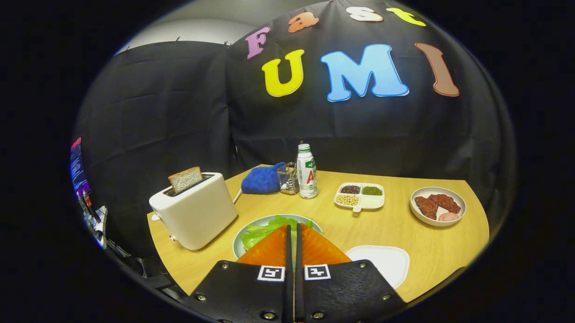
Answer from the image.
Figure out the depth difference between the round plate near (237, 241) and the closer point at (321, 270) Answer: 22.1 cm
Compute the depth of the point at (222, 129) in camera coordinates. Answer: 112.4 cm
Is the point at (310, 182) or is the toaster near (195, 210) the farther one from the camera? Answer: the point at (310, 182)
Quick one: depth of the point at (267, 272)? Answer: 6.0 cm
Which one is deeper in the image, the point at (390, 173) or the point at (261, 55)? Answer: the point at (261, 55)
Depth estimate for the point at (376, 127), please. Answer: 53.1 cm
